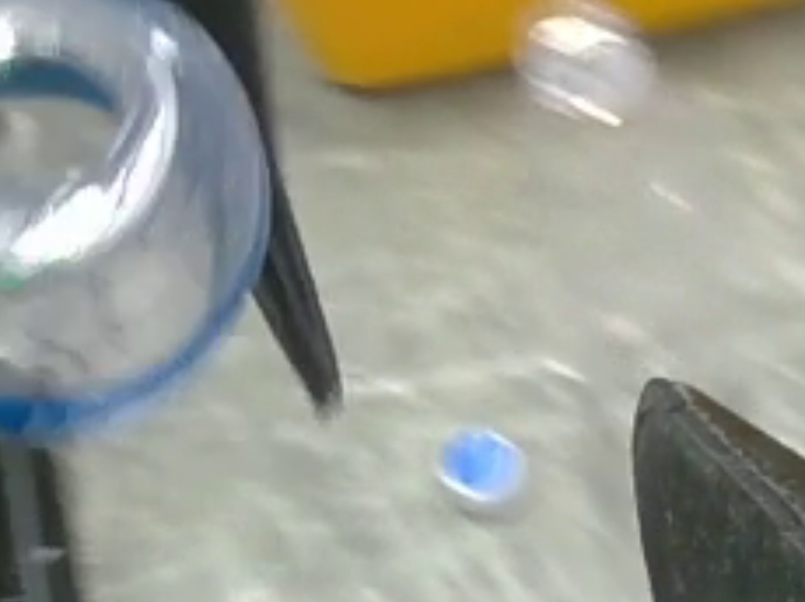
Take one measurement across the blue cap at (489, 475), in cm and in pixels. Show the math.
Physical size ≈ 3.6 cm
Edges: (451, 437), (515, 501)
Size in the image = √((515 - 451)² + (501 - 437)²) = 91 px
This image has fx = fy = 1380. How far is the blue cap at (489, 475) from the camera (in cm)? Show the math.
Distance from the camera = focal length · physical size / size in the image = 1380 · 3.6 / 91 = 54.6 cm
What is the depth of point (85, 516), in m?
0.605
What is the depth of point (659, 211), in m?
0.614
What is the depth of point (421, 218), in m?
0.650
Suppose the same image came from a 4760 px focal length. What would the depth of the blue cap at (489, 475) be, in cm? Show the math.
Distance from the camera = focal length · physical size / size in the image = 4760 · 3.6 / 91 = 188.3 cm
